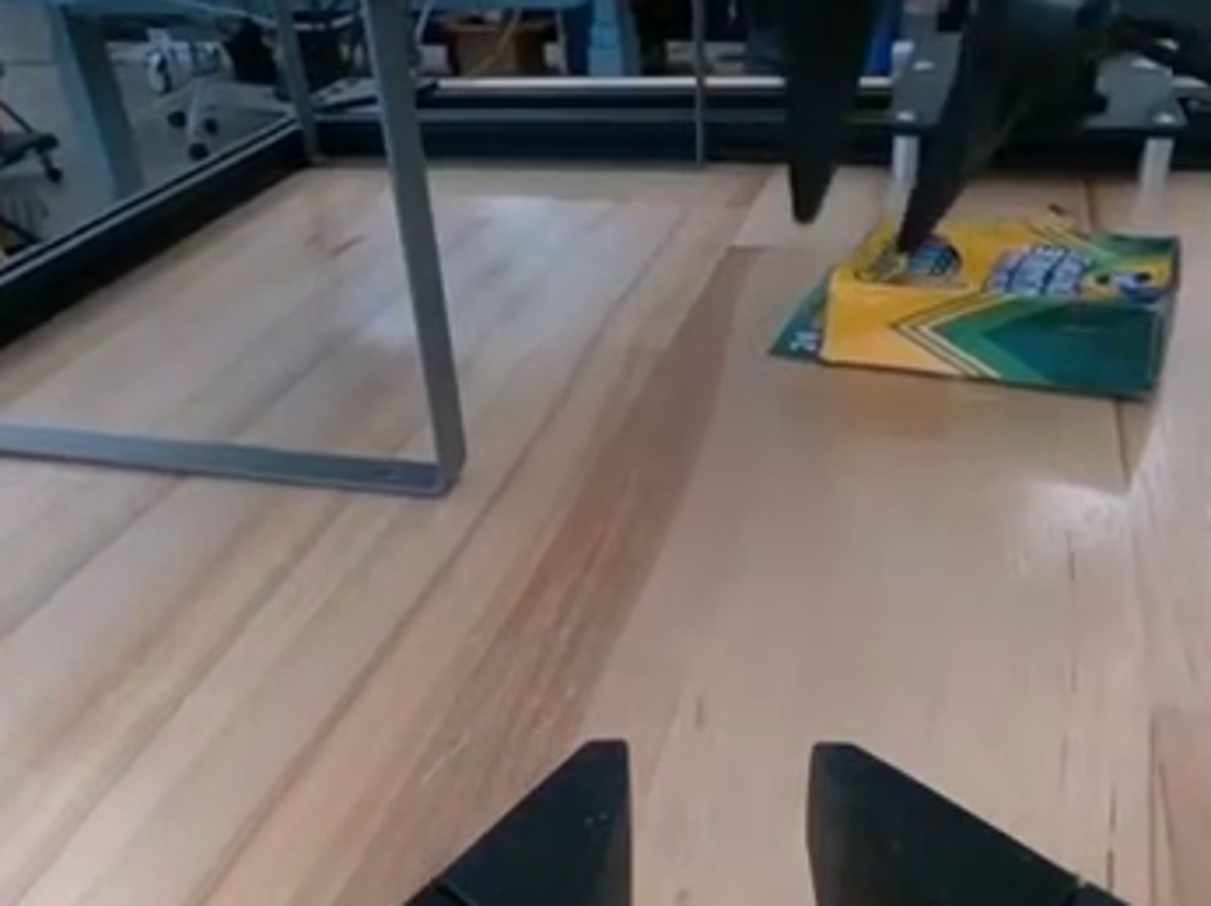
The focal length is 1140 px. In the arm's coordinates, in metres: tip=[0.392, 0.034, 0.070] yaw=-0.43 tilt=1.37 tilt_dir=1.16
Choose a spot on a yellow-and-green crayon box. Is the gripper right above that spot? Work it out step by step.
Yellow-and-green crayon box: at (1027, 302)
Going straight down, the gripper lands: below the image
Gap right in the image ~ 0.106 m
Gap up in the image ~ 0.250 m
Image right, in the arm's axes = (cos(yaw), sin(yaw)) = (cos(-0.43), sin(-0.43)) = (0.909, -0.417)
Image up, in the arm's axes = (-sin(yaw), cos(yaw)) = (0.417, 0.909)
Move = gap right * image right + gap up * image up = 0.106 * (0.909, -0.417) + 0.250 * (0.417, 0.909) = (0.201, 0.183) m
New position = tip + move = (0.392, 0.034) + (0.201, 0.183) = (0.593, 0.217) m
Length of the move = sqrt(0.201**2 + 0.183**2) = 0.272 m
Lined up (within 0.02 m)? 0.272 >= 0.02, so no
